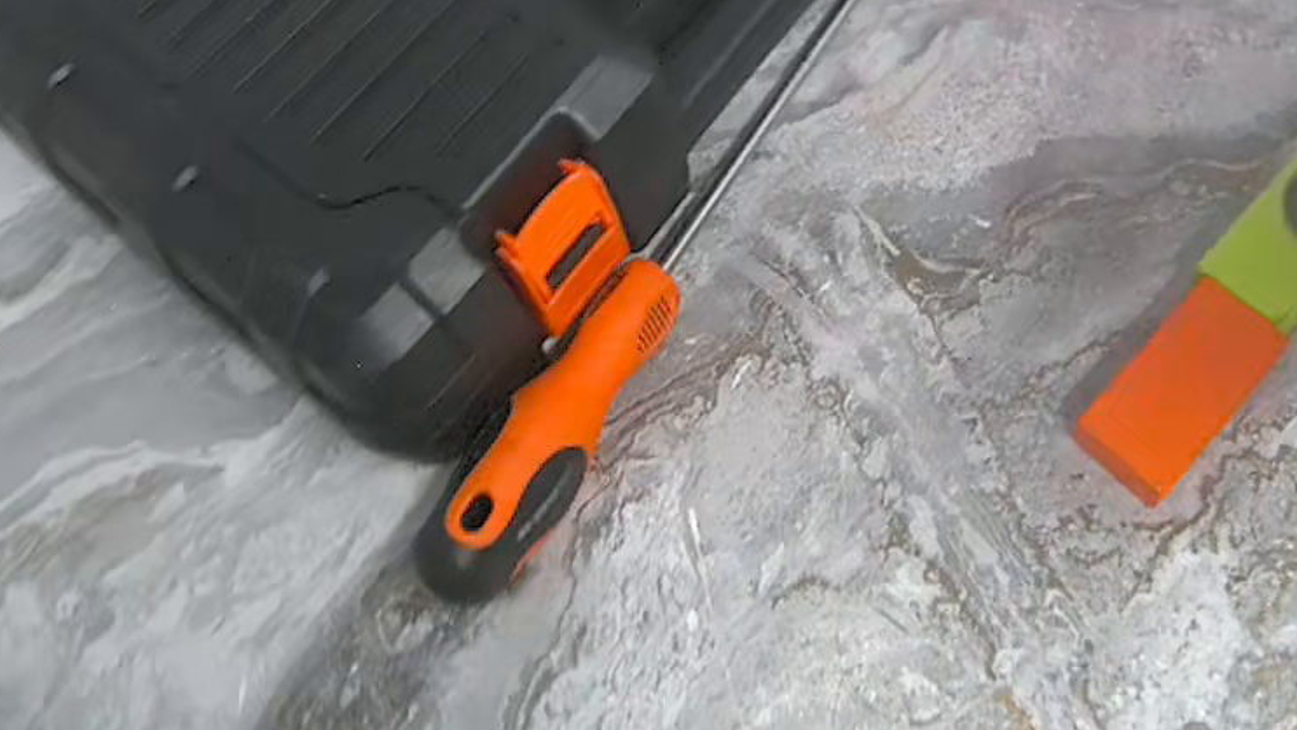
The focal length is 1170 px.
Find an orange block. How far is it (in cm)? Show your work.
Pixel: (1207, 358)
Edge pixels: (1112, 473), (1249, 308)
Apparent size = √((1249 - 1112)² + (473 - 308)²) = 214 px
Real size ≈ 6.2 cm
Distance from the camera = focal length × real size / apparent size = 1170 × 6.2 / 214 = 33.9 cm
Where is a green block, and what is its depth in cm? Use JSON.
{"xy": [1287, 294], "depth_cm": 33.8}
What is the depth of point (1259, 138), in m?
0.381
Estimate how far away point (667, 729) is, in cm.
31.8
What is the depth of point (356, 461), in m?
0.369
